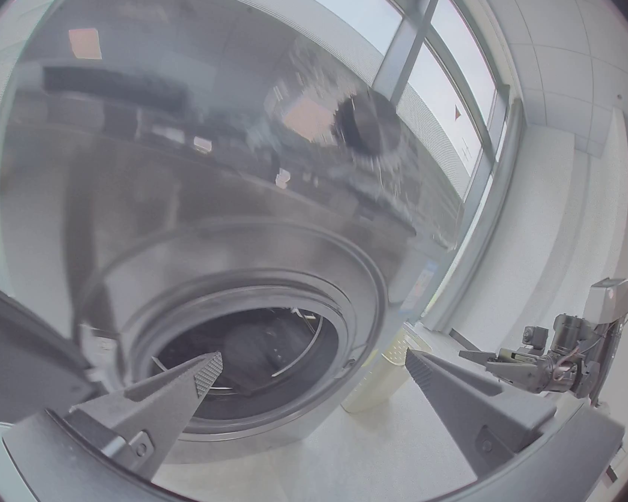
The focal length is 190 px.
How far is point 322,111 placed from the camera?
0.121m

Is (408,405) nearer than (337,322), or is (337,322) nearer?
(337,322)

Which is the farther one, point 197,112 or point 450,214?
point 450,214

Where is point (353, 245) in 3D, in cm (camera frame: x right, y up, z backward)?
(4.1, 0.6, -20.0)

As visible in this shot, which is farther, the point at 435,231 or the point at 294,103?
the point at 435,231

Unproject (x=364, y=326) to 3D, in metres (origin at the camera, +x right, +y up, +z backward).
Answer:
(0.083, -0.124, -0.302)

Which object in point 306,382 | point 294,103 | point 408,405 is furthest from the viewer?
point 408,405

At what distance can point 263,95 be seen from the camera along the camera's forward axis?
9.8 cm

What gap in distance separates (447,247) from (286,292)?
11.40 inches

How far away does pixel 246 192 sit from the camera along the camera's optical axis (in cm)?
12.9

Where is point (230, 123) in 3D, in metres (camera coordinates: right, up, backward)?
(-0.050, 0.078, -0.100)

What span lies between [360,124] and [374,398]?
910 millimetres

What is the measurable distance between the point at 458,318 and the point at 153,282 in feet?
8.618

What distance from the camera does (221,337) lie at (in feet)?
1.163

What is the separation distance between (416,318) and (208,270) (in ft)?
7.166

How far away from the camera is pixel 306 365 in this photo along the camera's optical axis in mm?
350

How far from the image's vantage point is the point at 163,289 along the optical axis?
13.3cm

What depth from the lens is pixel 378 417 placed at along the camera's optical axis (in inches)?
27.02

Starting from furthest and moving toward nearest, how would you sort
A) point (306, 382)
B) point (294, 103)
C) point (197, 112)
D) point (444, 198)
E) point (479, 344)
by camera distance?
1. point (479, 344)
2. point (306, 382)
3. point (444, 198)
4. point (294, 103)
5. point (197, 112)

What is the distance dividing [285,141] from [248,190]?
0.042m

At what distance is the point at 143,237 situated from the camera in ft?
0.351

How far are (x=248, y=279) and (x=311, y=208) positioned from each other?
0.275 feet

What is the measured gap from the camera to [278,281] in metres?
0.186
